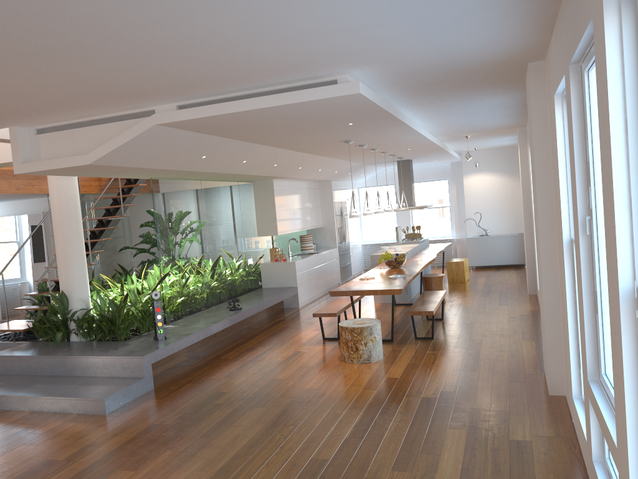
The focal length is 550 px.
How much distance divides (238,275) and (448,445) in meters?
5.76

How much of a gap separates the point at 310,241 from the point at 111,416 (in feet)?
22.4

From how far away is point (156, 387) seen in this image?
18.7 feet

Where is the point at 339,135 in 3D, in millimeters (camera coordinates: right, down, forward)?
(243, -1216, 6441)

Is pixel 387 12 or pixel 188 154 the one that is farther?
pixel 188 154

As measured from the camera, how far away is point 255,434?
4285 millimetres

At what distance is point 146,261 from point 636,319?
9.86 metres

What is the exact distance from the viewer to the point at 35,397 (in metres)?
5.26

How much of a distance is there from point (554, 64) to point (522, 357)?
315 centimetres

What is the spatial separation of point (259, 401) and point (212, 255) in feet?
12.1

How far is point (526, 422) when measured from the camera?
4.07 m

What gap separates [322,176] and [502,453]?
773cm

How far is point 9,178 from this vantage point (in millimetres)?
7735

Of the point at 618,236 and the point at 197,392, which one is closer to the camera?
the point at 618,236

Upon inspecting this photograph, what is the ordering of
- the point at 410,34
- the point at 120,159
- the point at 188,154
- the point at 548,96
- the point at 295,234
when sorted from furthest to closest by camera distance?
the point at 295,234
the point at 188,154
the point at 120,159
the point at 548,96
the point at 410,34

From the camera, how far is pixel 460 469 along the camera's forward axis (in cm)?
346

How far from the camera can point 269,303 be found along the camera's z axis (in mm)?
8480

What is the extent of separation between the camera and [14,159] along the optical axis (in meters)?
5.23

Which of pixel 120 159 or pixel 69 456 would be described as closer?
pixel 69 456

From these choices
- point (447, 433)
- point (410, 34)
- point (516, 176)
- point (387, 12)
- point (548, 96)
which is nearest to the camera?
point (387, 12)

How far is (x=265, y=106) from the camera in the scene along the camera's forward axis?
4.36 meters

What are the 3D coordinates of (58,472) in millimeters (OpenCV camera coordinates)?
(-1839, 1645, 3907)

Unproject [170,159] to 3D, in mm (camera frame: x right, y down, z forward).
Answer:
(-1557, -839, 5791)
